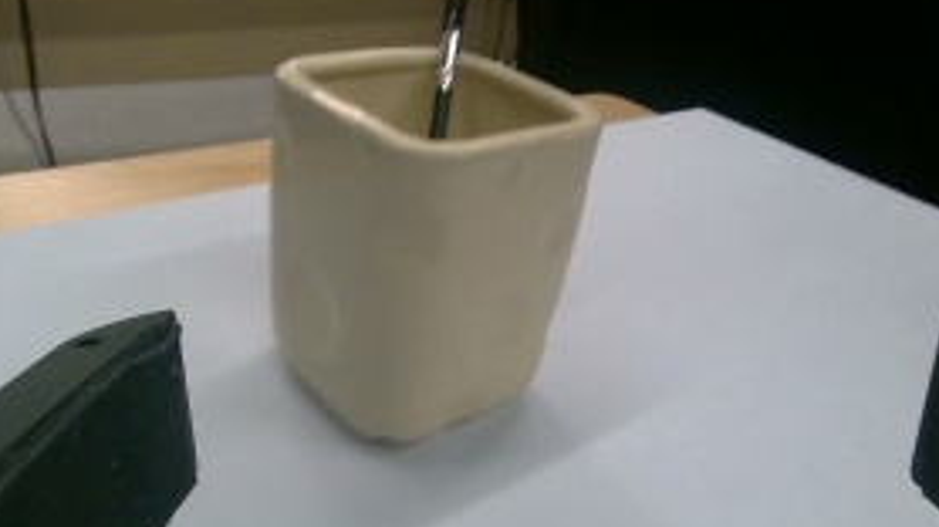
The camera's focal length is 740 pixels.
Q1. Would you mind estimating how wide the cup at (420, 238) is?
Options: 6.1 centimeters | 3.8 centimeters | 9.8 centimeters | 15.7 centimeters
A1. 9.8 centimeters

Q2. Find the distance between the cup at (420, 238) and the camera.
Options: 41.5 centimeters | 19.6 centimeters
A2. 19.6 centimeters

